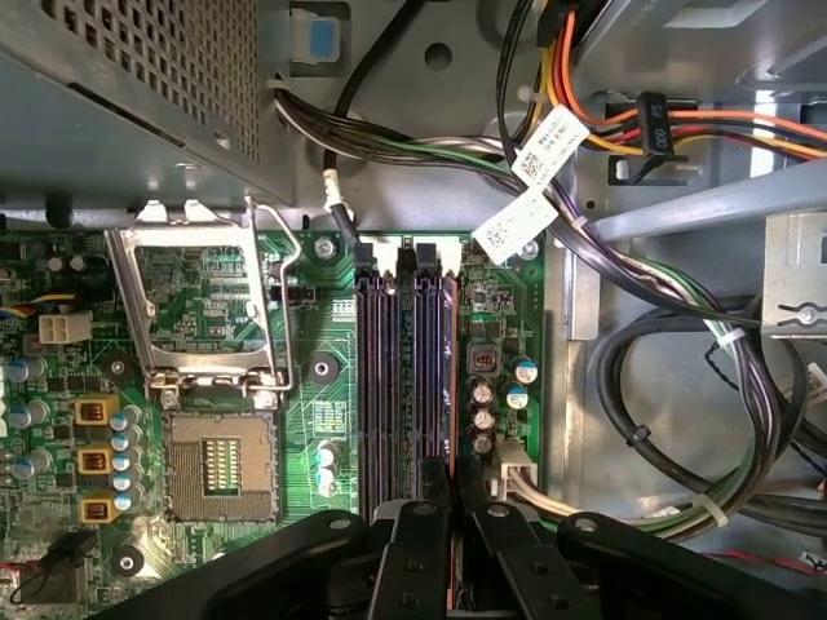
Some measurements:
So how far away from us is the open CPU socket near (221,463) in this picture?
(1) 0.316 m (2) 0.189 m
2
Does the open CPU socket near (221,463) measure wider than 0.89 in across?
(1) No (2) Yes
2
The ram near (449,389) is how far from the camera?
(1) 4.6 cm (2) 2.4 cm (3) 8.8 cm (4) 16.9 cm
4
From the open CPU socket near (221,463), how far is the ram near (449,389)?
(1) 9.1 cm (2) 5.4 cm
1
